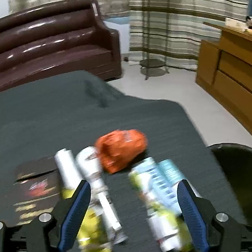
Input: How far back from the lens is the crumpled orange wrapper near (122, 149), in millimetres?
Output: 186 millimetres.
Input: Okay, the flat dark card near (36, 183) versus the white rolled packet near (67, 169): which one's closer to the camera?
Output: The flat dark card.
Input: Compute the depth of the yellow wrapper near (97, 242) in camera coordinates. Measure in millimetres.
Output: 127 millimetres.
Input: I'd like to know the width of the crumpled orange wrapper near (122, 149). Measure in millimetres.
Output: 42 millimetres.
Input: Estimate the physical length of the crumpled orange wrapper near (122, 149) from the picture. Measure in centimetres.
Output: 6.0 centimetres.
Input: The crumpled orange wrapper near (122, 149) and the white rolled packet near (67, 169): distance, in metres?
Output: 0.069 metres.
